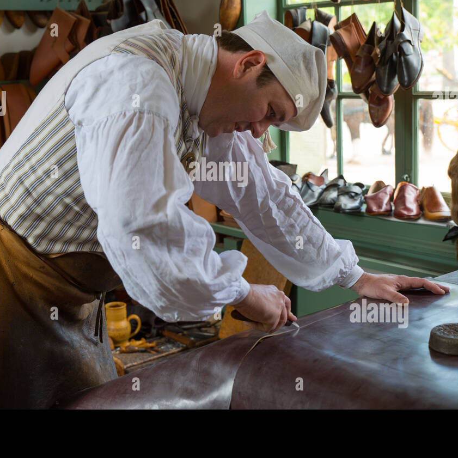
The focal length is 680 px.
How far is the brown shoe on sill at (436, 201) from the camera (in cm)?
303.9
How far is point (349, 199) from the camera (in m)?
3.340
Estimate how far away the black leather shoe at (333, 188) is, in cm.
348.2
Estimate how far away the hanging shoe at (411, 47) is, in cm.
290.4
